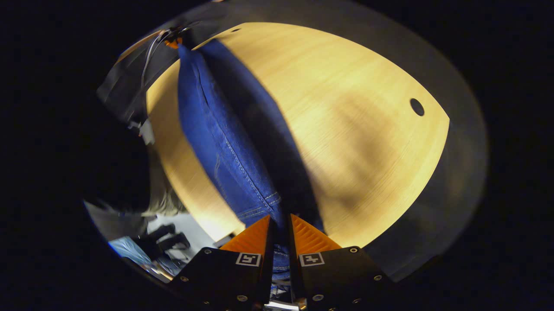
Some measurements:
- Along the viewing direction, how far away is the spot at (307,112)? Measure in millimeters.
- 224 mm
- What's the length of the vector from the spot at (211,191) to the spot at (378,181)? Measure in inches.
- 12.5 in
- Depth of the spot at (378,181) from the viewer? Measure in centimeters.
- 19.4 cm
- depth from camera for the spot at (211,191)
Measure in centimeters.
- 25.0 cm
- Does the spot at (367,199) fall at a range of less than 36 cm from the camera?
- yes
